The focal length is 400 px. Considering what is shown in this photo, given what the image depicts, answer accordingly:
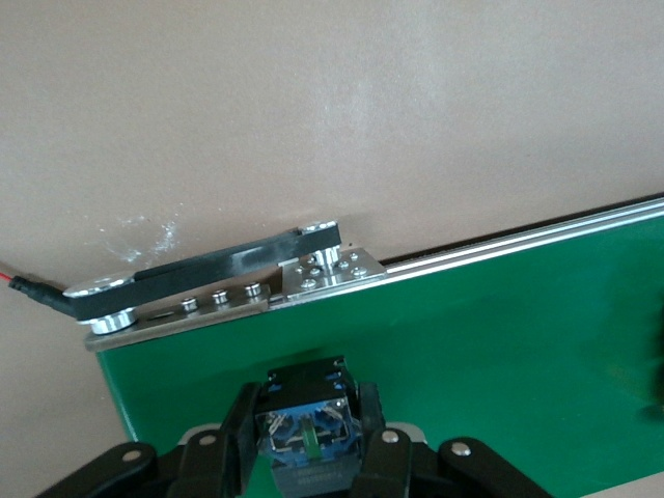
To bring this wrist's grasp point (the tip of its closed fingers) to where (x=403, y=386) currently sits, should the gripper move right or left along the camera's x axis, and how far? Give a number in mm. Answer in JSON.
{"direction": "right", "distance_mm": 43}

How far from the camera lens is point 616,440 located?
216 mm

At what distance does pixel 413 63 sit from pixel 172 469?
0.228m

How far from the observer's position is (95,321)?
0.564 feet

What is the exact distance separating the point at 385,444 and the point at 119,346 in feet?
0.407

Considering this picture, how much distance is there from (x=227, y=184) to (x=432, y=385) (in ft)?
0.507

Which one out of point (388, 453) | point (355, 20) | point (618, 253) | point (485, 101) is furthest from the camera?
point (485, 101)

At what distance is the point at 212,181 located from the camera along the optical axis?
0.750ft

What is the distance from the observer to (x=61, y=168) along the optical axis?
216mm

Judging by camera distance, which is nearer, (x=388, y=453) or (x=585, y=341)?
(x=388, y=453)

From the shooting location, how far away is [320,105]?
229 millimetres

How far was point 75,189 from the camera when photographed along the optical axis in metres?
0.219

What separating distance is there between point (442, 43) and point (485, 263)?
13.5 cm

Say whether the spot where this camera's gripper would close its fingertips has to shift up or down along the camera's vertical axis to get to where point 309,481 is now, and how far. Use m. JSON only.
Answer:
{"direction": "down", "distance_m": 0.018}

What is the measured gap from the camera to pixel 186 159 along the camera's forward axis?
0.735 feet

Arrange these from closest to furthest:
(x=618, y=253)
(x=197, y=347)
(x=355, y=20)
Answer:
(x=197, y=347)
(x=618, y=253)
(x=355, y=20)

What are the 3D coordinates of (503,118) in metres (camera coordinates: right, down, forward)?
(0.104, -0.083, 0.247)

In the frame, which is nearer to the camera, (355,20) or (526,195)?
(355,20)

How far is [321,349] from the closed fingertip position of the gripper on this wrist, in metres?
0.028

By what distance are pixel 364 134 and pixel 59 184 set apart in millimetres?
172

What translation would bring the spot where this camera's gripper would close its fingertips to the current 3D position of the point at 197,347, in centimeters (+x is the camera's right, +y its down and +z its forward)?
(-5.0, -2.1, 1.2)

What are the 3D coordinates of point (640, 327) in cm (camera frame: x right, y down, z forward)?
(15.8, 3.8, 20.6)

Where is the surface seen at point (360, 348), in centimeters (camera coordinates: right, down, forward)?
(1.2, 4.4, 18.7)

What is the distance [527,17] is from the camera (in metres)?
0.236

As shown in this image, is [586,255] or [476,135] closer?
[586,255]

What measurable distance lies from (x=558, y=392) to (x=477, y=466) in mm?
133

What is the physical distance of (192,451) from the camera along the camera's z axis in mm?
111
